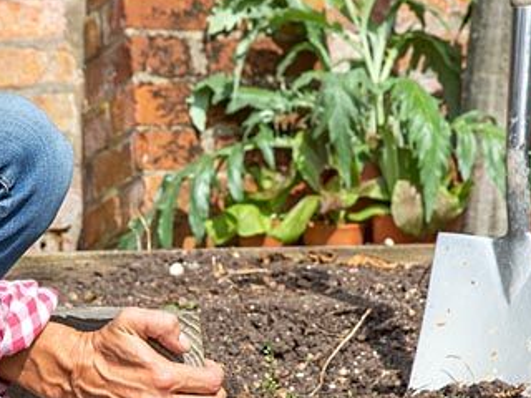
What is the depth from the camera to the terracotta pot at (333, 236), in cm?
535.9
